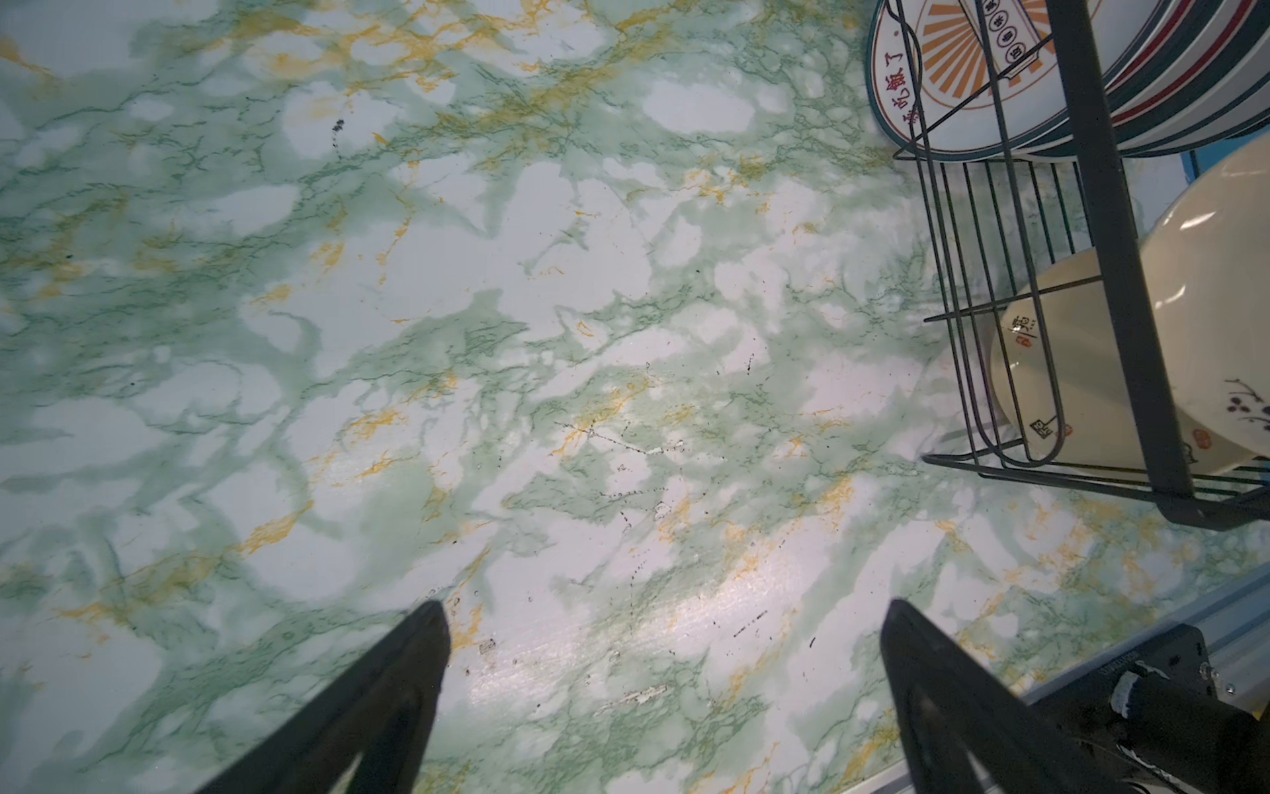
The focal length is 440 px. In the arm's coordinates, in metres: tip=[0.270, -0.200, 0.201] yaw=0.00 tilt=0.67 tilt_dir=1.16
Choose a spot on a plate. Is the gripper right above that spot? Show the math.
Plate: pixel (941, 37)
Where the gripper would land: (565, 502)
Gap right in the image ≈ 0.258 m
Gap up in the image ≈ 0.310 m
Image right, in the arm's axes = (cos(yaw), sin(yaw)) = (cos(0.00), sin(0.00)) = (1.000, 0.000)
Image up, in the arm's axes = (-sin(yaw), cos(yaw)) = (0.000, 1.000)
Move = gap right · image right + gap up · image up = 0.258 · (1.000, 0.000) + 0.310 · (0.000, 1.000) = (0.258, 0.310) m
Target = tip + move = (0.270, -0.200) + (0.258, 0.310) = (0.528, 0.110) m
Length of the move = √(0.258² + 0.310²) = 0.403 m
Lined up (within 0.02 m)? 0.403 ≥ 0.02, so no
